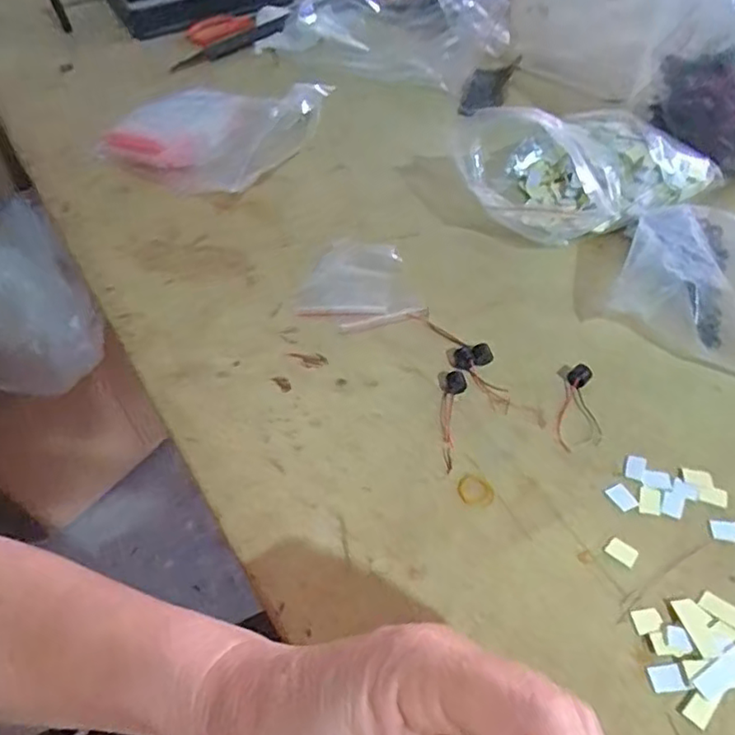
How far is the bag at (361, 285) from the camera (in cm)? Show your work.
Edge pixels: (296, 308), (427, 308)
True span: about 9.4 cm
Span in the image = 427 - 296 = 131 px
Focal length: about 630 px
Distance = focal length * true span / span in the image = 630 * 9.4 / 131 = 45.2 cm
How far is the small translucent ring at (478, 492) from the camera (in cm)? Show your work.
Edge pixels: (457, 491), (494, 491)
True span: about 2.0 cm
Span in the image = 494 - 457 = 37 px
Distance = focal length * true span / span in the image = 630 * 2.0 / 37 = 34.1 cm
